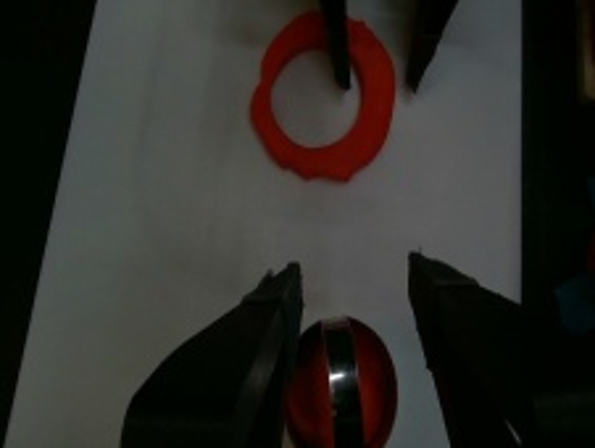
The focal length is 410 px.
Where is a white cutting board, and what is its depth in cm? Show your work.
Position in the image: (169, 204)
Edge pixels: (64, 176), (520, 237)
Size in the image = √((520 - 64)² + (237 - 176)²) = 460 px
Real size ≈ 27.3 cm
Depth = focal length × real size / size in the image = 410 × 27.3 / 460 = 24.3 cm
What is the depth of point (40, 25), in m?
0.251
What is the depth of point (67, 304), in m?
0.226
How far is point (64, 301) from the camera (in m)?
0.226
